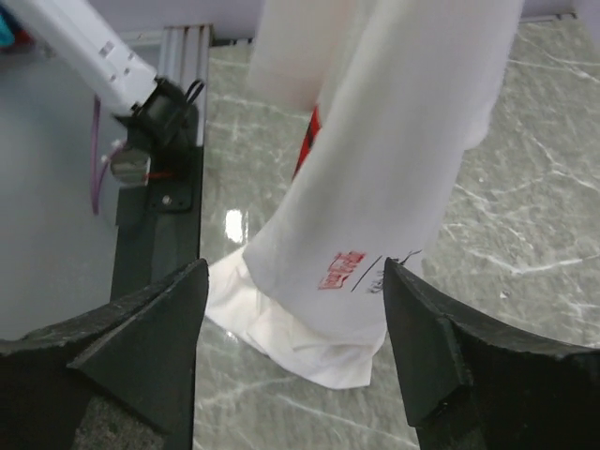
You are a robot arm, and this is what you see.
### How far away from the viewer does the spot at pixel [206, 353] sit, in centimetres?
about 48 centimetres

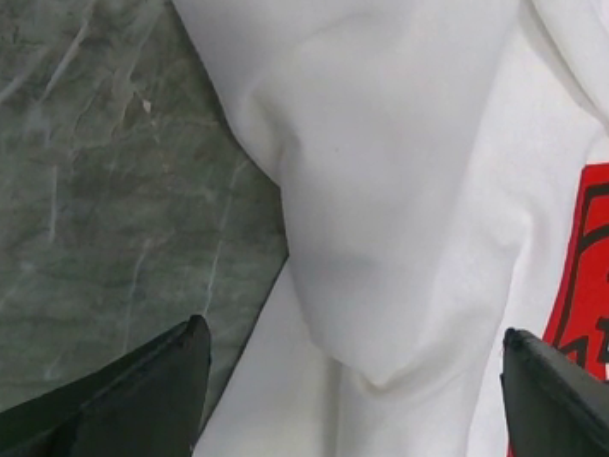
### How far away from the viewer does the spot at pixel [599, 180] sit, in centimetres?
about 26 centimetres

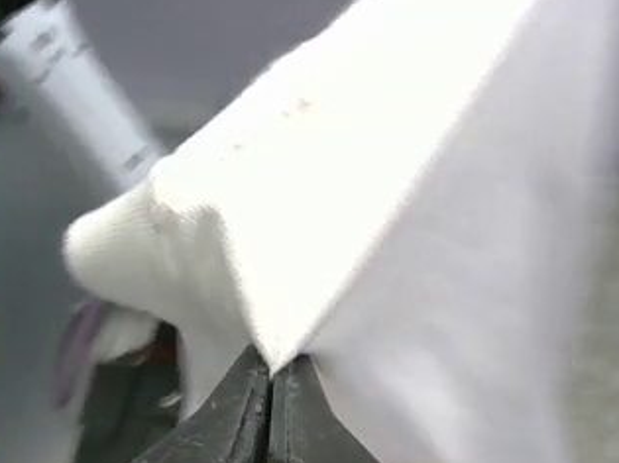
### How far away from the viewer does the spot at pixel [91, 155] sit, in centimetres?
about 57 centimetres

